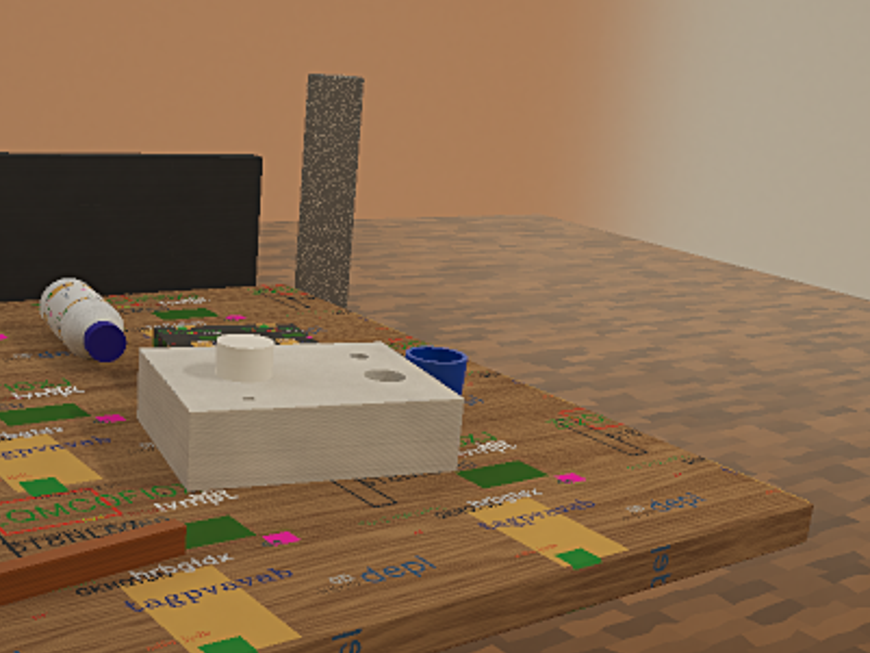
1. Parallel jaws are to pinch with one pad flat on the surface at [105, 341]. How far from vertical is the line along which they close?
89°
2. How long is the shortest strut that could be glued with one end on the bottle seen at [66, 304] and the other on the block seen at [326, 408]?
11 cm
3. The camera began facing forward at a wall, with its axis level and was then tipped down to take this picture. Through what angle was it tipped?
14°
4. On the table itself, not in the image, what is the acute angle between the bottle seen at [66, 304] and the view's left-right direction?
61°
